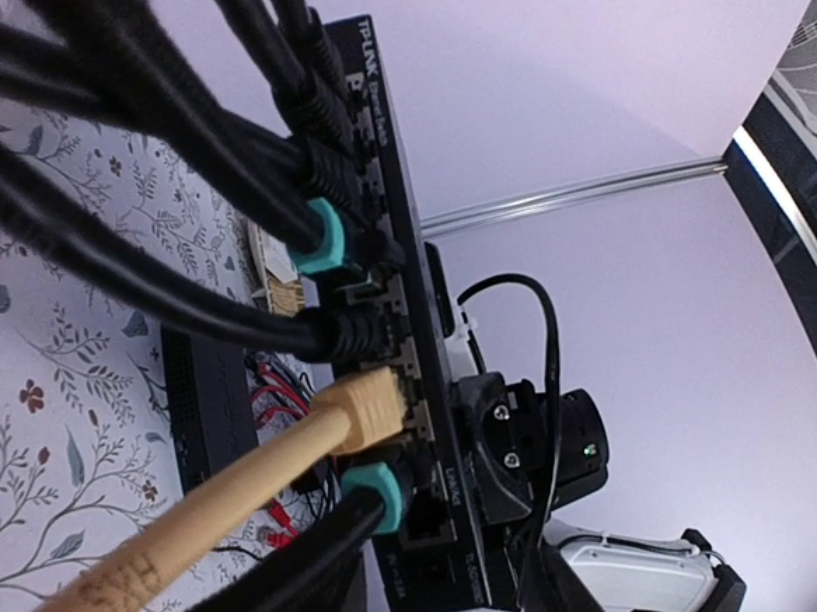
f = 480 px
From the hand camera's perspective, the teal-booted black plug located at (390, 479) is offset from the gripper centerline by 32 mm up.
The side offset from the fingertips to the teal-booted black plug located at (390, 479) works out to 9 mm left.
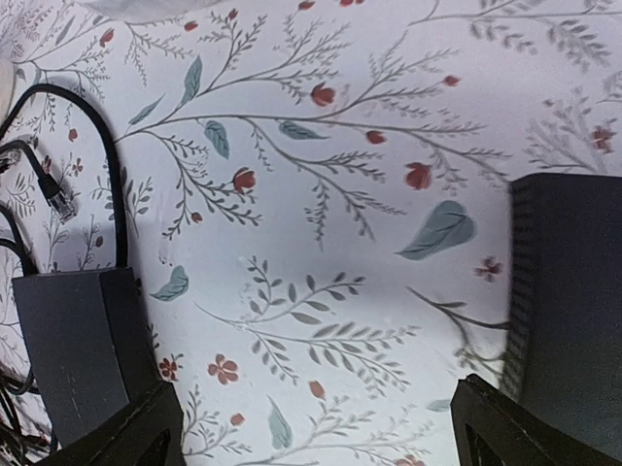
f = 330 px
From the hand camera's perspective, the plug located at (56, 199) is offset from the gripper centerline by 34 mm up.
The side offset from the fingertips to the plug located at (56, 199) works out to 166 mm left.
